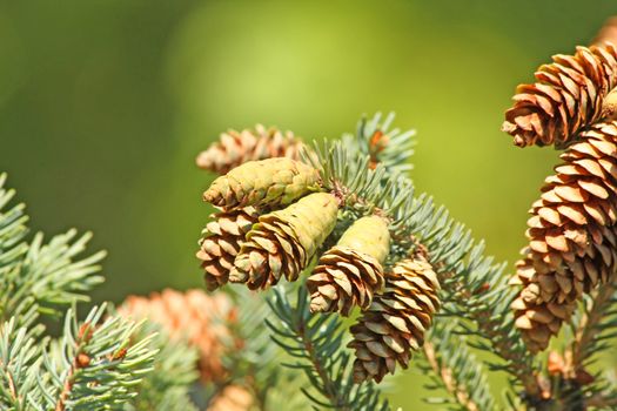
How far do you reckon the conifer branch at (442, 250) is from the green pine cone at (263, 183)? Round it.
roughly 7 centimetres
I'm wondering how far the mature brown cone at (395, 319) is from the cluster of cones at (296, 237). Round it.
It comes to 4 centimetres.
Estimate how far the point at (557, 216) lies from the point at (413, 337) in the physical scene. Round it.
About 6 centimetres.
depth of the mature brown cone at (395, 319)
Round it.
Somewhere near 42 centimetres.
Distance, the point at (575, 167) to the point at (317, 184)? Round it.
That's roughly 8 centimetres.
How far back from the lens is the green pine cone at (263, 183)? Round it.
The depth is 42 centimetres.
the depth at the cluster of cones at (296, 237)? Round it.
41 centimetres from the camera.
